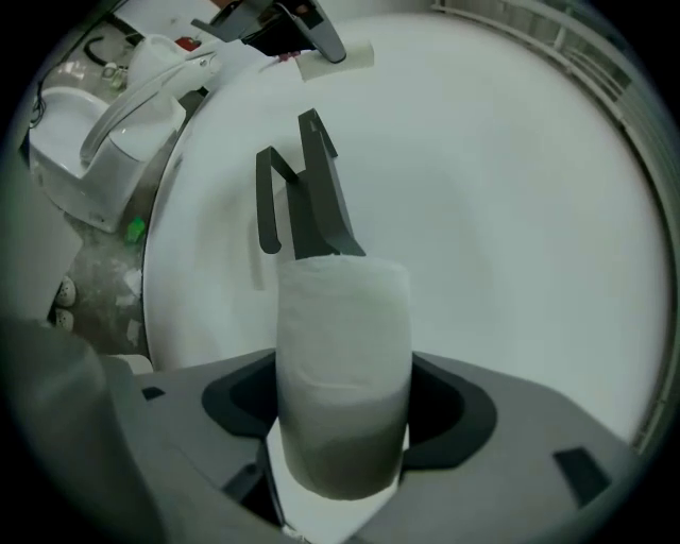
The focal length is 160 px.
- Say the depth of point (355, 184). In inches, please. A rough figure will do.
= 9
- Check which of point (259, 284) and point (211, 162) is farther from the camera.
= point (211, 162)
- Camera-to-point (254, 268) range (inches)? A rough figure will do.
= 10
- Camera distance of point (425, 231) (inches)? A rough figure will do.
= 8
